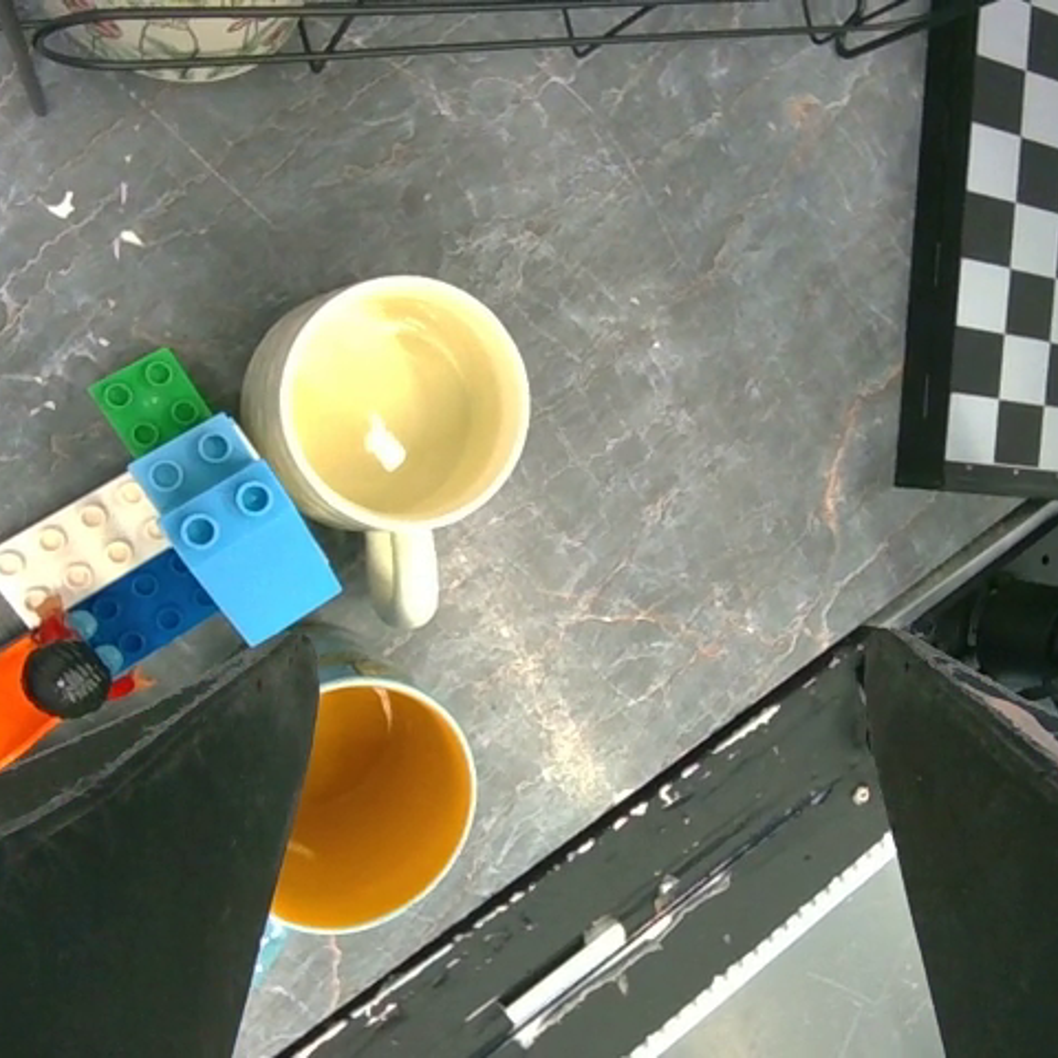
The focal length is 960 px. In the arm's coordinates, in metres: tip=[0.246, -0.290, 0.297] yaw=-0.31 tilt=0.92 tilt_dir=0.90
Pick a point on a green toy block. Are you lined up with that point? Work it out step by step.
Green toy block: at (153, 406)
Going straight down, the gripper lands at: (316, 552)
Error right in the picture ~ -0.063 m
Error up in the picture ~ 0.058 m
Picture right, in the arm's axes = (cos(yaw), sin(yaw)) = (cos(-0.31), sin(-0.31)) = (0.952, -0.305)
Picture up, in the arm's axes = (-sin(yaw), cos(yaw)) = (0.305, 0.952)
Move = error right * picture right + error up * picture up = -0.063 * (0.952, -0.305) + 0.058 * (0.305, 0.952) = (-0.042, 0.074) m
Target = tip + move = (0.246, -0.290) + (-0.042, 0.074) = (0.204, -0.216) m
Length of the move = sqrt((-0.042)**2 + 0.074**2) = 0.085 m
Lined up (within 0.02 m)? 0.085 >= 0.02, so no
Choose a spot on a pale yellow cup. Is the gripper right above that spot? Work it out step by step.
Pale yellow cup: at (386, 397)
Going straight down, the gripper lands at: (316, 552)
Error right in the picture ~ 0.030 m
Error up in the picture ~ 0.066 m
Picture right, in the arm's axes = (cos(yaw), sin(yaw)) = (cos(-0.31), sin(-0.31)) = (0.952, -0.305)
Picture up, in the arm's axes = (-sin(yaw), cos(yaw)) = (0.305, 0.952)
Move = error right * picture right + error up * picture up = 0.030 * (0.952, -0.305) + 0.066 * (0.305, 0.952) = (0.049, 0.054) m
Target = tip + move = (0.246, -0.290) + (0.049, 0.054) = (0.295, -0.236) m
Length of the move = sqrt(0.049**2 + 0.054**2) = 0.073 m
Lined up (within 0.02 m)? 0.073 >= 0.02, so no
